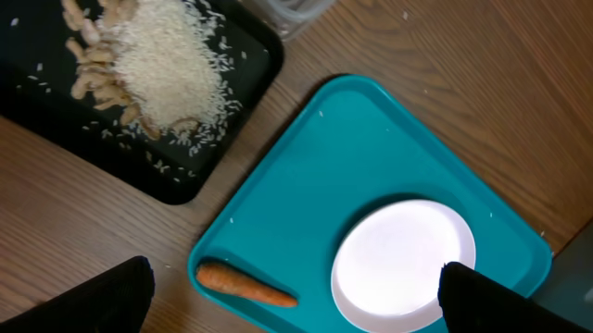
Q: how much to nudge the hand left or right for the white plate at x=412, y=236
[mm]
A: Right: 143 mm
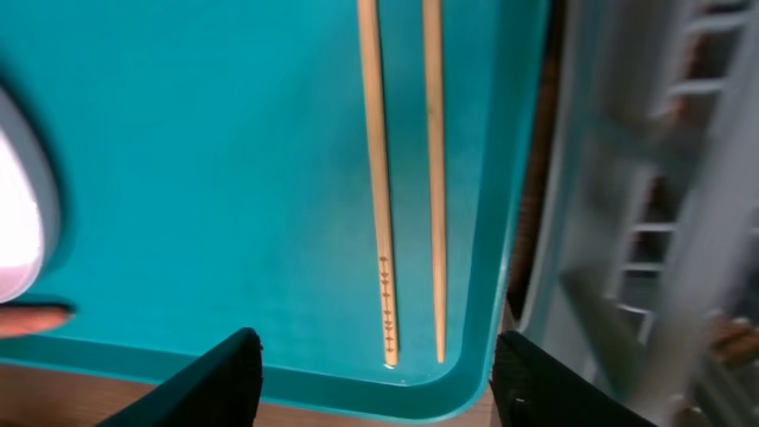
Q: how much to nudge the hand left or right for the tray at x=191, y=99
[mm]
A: Left: 83 mm
